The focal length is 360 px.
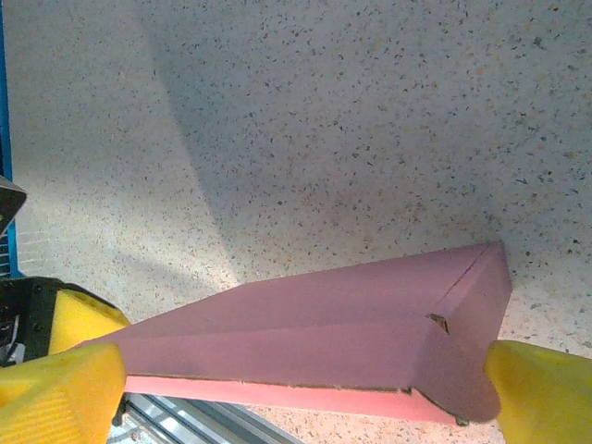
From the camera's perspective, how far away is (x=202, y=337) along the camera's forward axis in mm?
129

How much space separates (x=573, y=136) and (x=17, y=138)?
0.706 m

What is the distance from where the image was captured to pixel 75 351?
0.279 ft

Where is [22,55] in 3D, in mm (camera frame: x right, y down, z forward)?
(-401, -249, 524)

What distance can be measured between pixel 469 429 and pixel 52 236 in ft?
1.862

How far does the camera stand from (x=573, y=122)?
17.2cm

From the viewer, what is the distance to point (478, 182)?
19.8 cm

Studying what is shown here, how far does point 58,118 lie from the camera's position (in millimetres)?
477

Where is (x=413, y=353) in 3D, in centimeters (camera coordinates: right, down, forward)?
(2.5, 2.7, 7.7)

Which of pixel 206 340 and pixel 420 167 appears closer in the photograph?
pixel 206 340

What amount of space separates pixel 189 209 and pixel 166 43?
0.513ft

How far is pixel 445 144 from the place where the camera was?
0.676 feet

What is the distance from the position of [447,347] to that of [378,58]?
0.193 m

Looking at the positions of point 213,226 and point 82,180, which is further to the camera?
point 82,180

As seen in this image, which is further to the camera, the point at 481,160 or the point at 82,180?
the point at 82,180

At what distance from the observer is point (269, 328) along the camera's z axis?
0.381ft

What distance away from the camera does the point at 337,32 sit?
23.7 cm

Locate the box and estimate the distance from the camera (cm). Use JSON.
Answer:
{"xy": [325, 325], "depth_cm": 10.6}
